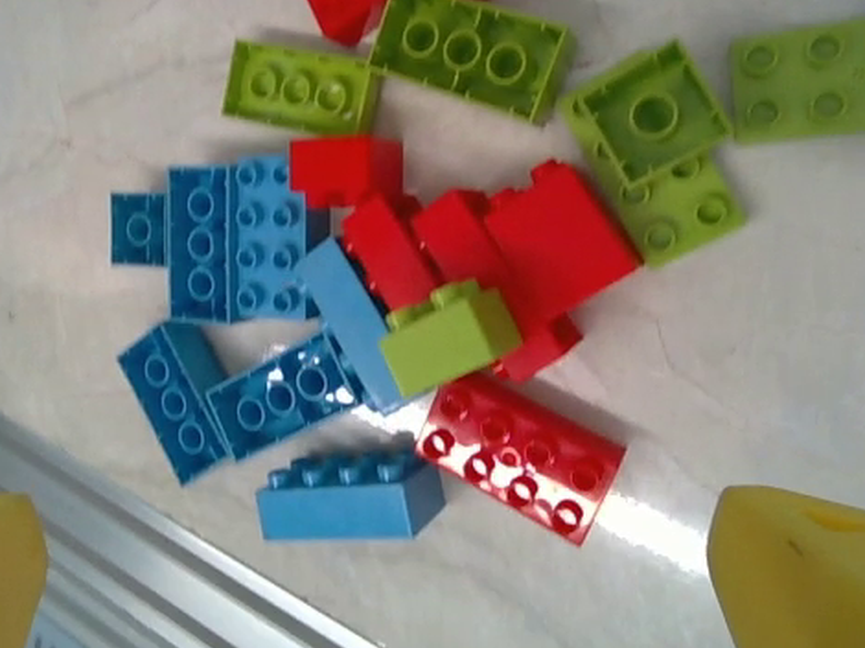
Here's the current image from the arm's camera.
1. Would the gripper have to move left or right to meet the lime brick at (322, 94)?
left
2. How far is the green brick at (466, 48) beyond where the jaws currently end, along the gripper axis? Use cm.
18.4 cm
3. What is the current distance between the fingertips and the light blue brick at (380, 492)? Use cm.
16.5 cm
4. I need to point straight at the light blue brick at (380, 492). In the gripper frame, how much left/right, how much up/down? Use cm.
0.4 cm right, then 11.3 cm down
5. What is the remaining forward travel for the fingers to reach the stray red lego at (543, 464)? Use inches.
4.4 in
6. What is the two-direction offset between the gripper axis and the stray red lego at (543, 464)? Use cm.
5.7 cm right, then 9.1 cm down
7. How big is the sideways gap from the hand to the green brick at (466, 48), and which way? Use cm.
3.3 cm right
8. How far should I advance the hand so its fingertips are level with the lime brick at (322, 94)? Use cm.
20.9 cm
